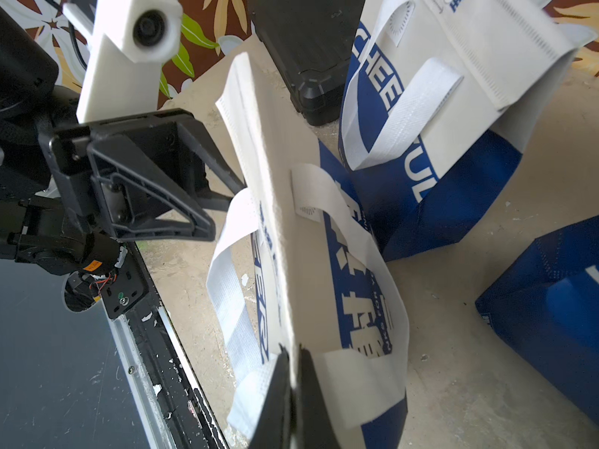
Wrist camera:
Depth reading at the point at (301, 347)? Roughly 8.7 centimetres.
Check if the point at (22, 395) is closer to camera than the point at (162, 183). Nope.
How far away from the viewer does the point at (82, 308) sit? Roughly 41.6 centimetres.
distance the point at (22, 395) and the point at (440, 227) Roughly 65.3 centimetres.
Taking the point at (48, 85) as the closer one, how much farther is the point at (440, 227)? Roughly 12.2 centimetres.
